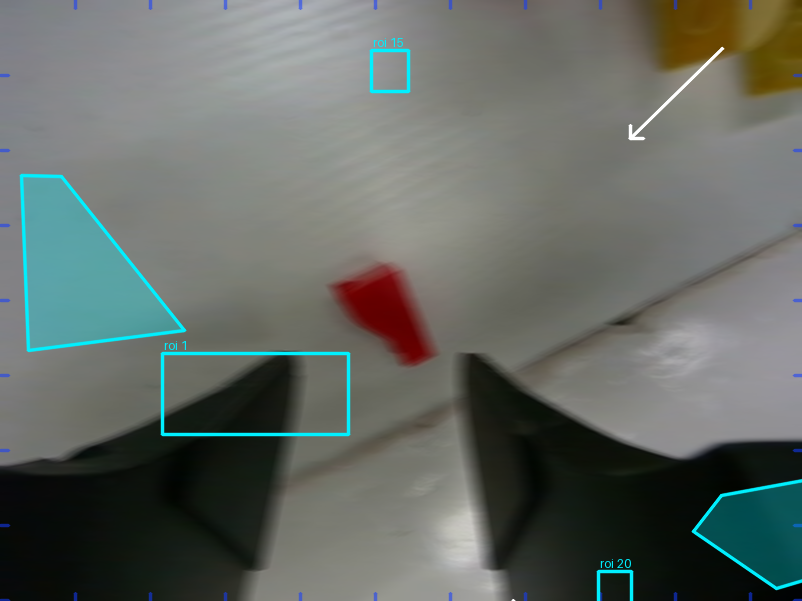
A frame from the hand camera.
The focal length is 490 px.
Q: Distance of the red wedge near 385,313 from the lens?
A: 15.3 centimetres
